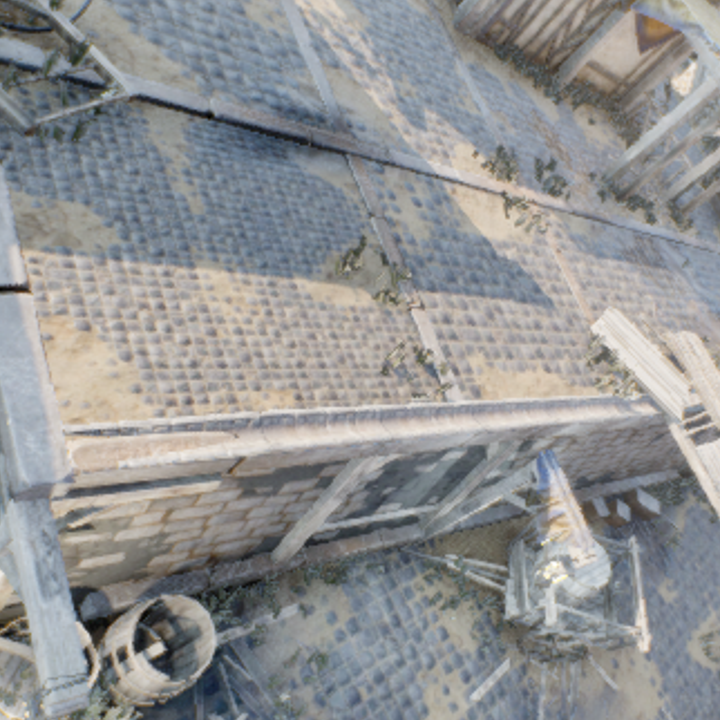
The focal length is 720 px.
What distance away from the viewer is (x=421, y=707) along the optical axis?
9832 mm

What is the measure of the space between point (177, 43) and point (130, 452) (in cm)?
558

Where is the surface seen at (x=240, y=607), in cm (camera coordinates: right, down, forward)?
(-153, 323, 916)

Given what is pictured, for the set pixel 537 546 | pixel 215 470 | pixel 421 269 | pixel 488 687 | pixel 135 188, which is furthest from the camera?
pixel 537 546

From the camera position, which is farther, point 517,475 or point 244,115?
point 517,475

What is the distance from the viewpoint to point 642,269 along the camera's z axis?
46.9 ft

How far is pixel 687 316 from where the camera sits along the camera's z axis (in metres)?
14.4

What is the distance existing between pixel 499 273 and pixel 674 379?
385 centimetres

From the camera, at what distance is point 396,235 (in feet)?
31.8

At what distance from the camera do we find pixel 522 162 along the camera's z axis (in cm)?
1342

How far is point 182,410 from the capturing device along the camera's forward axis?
20.8ft

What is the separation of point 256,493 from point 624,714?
346 inches

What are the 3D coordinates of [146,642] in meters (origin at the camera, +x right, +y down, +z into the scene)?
(-2.46, 3.32, 8.26)

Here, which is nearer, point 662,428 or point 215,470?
point 215,470

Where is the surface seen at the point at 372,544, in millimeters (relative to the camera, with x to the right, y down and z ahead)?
(206, 2768, 10418)

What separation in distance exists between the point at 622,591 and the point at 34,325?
11.8 metres

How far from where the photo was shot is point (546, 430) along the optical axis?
955 cm

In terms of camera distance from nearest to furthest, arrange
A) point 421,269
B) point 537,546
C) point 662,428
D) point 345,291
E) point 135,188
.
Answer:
point 135,188
point 345,291
point 421,269
point 537,546
point 662,428

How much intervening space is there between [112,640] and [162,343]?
127 inches

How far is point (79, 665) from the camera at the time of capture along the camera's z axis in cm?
504

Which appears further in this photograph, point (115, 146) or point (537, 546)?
point (537, 546)

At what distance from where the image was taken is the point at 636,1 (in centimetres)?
1484

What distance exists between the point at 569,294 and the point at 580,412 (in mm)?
2563
